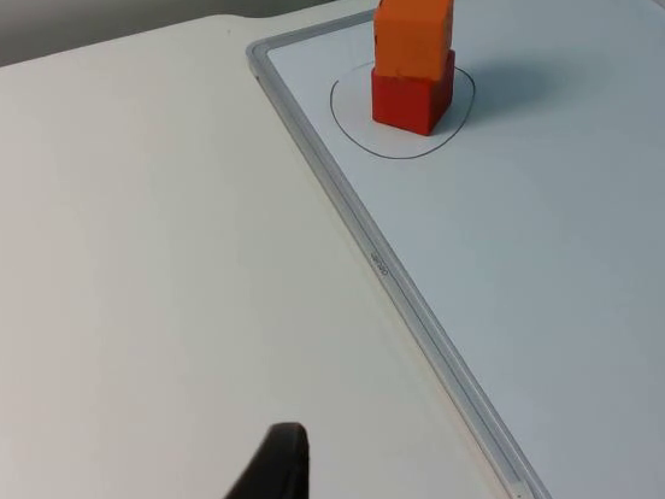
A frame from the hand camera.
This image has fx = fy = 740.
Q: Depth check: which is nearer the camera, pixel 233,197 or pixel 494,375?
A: pixel 494,375
